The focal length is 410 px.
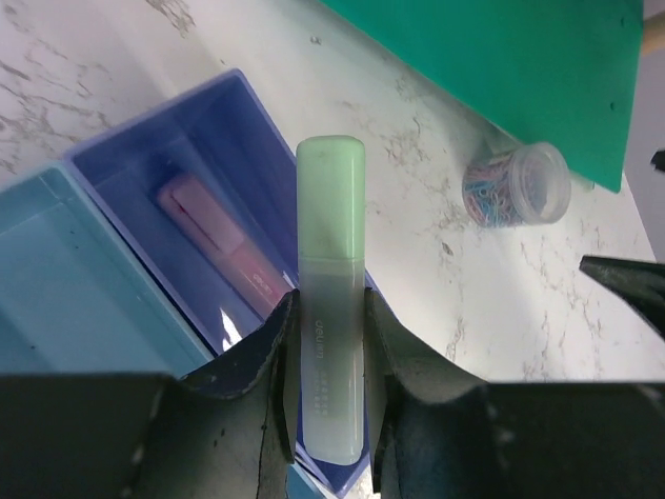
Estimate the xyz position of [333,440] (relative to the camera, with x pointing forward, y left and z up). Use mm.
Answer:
(150, 0, -70)

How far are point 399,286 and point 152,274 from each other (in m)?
0.183

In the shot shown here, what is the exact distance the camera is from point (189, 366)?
0.699 feet

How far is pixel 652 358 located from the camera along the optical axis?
1.562ft

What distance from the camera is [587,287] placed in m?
0.411

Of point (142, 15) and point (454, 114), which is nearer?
point (142, 15)

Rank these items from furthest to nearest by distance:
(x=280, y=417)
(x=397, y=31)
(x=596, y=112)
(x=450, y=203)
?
(x=596, y=112), (x=450, y=203), (x=397, y=31), (x=280, y=417)

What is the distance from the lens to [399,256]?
11.43 inches

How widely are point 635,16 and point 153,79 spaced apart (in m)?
0.423

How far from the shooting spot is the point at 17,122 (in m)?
0.185

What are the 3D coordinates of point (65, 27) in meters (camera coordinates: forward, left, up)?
(0.196, 0.127, 0.105)

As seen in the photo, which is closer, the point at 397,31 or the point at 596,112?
the point at 397,31

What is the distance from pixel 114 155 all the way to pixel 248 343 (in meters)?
0.115

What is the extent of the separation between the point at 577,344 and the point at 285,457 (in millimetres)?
397

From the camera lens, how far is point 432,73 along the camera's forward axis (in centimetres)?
26.7

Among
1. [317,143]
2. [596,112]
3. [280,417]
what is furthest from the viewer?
[596,112]

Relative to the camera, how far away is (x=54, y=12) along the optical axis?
0.635 feet

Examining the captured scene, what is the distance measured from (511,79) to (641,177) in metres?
0.310

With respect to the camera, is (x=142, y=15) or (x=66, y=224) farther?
(x=142, y=15)

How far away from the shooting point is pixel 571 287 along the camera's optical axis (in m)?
0.397

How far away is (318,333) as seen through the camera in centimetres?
14.2

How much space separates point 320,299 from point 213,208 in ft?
0.306

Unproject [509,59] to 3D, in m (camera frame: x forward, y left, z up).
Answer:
(0.297, -0.129, 0.139)
